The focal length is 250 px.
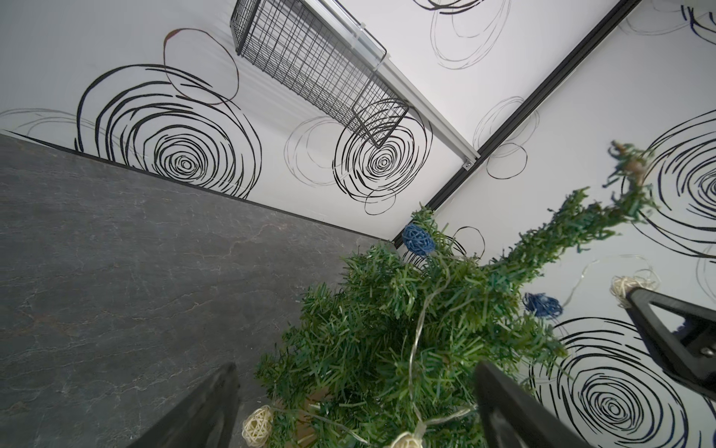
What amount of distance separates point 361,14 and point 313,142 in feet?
0.872

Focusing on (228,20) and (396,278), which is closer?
(396,278)

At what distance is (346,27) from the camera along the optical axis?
1.478 ft

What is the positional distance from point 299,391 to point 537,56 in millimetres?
925

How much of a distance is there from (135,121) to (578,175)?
3.404ft

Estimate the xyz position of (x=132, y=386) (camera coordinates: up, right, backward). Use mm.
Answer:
(-170, -254, -284)

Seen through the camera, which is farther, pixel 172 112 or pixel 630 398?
pixel 630 398

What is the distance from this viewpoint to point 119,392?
275mm

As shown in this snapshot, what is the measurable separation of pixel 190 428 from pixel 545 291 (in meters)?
0.838

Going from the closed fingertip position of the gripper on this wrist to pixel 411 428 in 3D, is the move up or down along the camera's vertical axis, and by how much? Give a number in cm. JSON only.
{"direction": "down", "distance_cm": 7.9}

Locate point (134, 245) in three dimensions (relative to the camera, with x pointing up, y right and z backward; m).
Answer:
(-0.026, -0.341, -0.386)

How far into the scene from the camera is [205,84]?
474mm

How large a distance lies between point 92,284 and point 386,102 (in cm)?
62.9

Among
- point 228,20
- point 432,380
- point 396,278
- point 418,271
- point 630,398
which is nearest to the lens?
point 432,380

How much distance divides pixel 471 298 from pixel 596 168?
0.750m

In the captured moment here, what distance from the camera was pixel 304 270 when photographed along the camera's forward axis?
1.918ft

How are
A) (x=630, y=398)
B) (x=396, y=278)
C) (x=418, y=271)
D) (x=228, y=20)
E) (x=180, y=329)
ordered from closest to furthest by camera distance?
1. (x=396, y=278)
2. (x=418, y=271)
3. (x=180, y=329)
4. (x=228, y=20)
5. (x=630, y=398)

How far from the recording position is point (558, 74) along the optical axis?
73.9cm

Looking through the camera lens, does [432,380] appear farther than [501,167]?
No

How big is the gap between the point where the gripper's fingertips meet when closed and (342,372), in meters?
0.123

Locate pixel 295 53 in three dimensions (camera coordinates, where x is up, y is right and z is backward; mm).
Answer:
(308, -115, -476)

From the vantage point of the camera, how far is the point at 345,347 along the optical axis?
0.202 meters

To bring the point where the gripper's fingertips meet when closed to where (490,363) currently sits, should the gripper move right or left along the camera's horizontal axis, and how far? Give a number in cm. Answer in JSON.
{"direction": "right", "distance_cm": 4.7}

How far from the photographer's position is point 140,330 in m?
0.322

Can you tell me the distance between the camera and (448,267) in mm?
215

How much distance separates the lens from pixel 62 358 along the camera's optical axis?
0.265 meters

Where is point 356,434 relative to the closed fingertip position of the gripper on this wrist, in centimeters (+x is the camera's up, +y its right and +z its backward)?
(-11.9, 0.1, -12.2)
